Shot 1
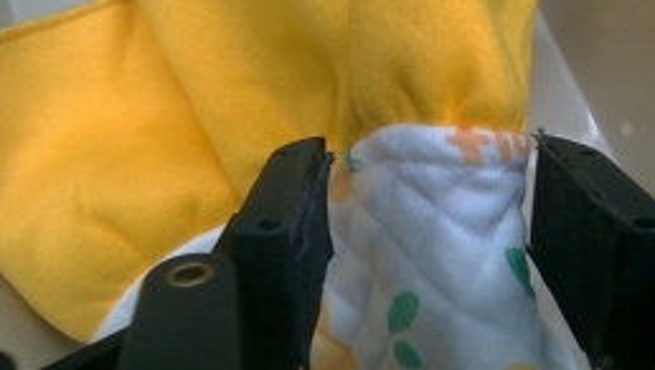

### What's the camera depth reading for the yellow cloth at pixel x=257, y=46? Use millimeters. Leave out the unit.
127

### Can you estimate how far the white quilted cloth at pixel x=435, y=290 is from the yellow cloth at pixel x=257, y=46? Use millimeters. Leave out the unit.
70

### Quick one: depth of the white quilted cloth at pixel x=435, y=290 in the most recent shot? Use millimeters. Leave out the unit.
90

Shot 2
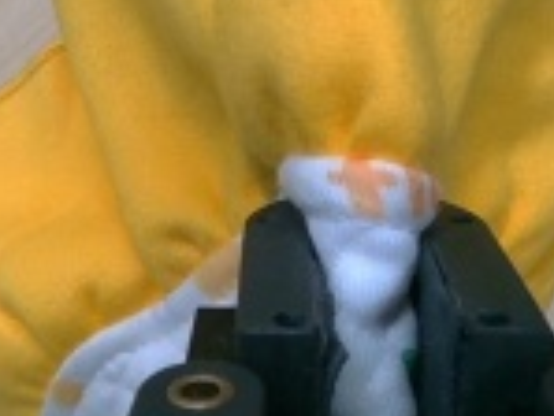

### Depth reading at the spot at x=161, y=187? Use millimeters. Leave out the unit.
128

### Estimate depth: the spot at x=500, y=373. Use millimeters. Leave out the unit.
77

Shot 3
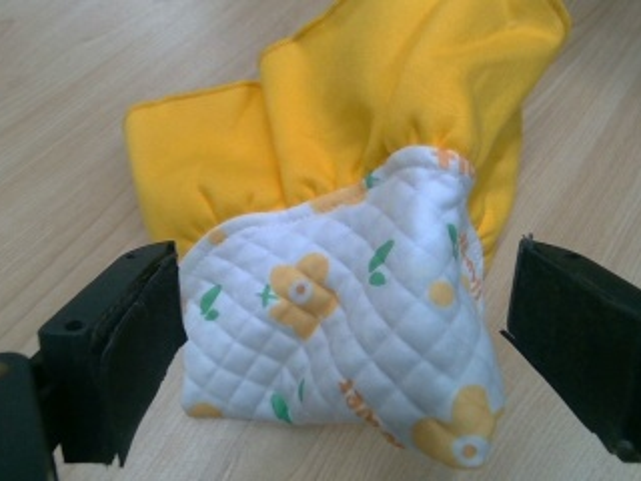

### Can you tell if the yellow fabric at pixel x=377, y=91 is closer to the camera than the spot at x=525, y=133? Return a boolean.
true

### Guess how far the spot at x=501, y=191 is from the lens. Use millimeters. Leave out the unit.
180

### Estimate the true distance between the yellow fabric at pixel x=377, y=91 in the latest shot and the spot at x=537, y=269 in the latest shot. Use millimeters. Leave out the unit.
84

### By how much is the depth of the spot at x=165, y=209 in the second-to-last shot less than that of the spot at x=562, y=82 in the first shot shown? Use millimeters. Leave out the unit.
55

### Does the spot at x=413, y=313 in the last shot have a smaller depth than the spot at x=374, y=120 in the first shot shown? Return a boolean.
false

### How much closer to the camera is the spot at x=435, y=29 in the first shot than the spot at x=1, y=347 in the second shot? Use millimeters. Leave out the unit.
59

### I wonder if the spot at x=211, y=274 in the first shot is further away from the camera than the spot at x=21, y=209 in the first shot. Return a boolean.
false

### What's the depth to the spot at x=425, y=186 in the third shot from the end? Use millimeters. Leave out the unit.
90

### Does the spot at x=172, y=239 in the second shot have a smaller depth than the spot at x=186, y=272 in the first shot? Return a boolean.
false

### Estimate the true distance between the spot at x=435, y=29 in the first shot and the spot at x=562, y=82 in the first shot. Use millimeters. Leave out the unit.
118

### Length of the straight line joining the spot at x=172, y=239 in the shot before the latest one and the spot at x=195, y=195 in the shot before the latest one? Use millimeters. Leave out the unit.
10

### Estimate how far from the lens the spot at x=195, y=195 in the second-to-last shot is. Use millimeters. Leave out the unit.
125

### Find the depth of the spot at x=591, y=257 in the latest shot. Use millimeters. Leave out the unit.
205

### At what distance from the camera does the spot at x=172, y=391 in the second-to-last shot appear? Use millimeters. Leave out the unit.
72

